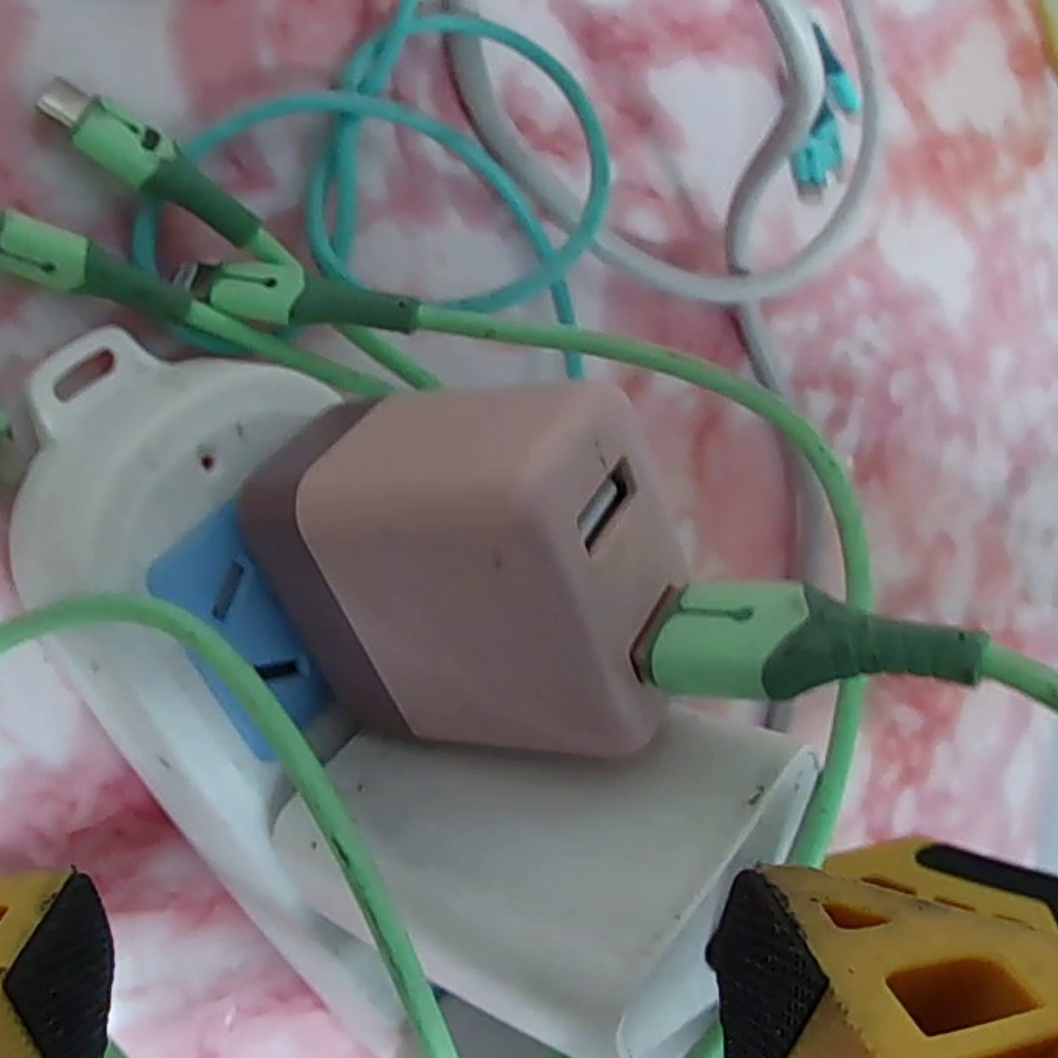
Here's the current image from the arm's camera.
Would the pink adapter plug at (468, 555) make it through a 30 millimetres-wide passage? Answer yes or no. Answer: no
In this picture, how far from the camera is the pink adapter plug at (468, 555)? Reply in plain English. Answer: Looking through the camera, the pink adapter plug at (468, 555) is about 109 millimetres away.
What is the distance between the camera and the white adapter at (556, 886)? Reply in plain English. Answer: The estimated depth of the white adapter at (556, 886) from the camera is 109 millimetres.
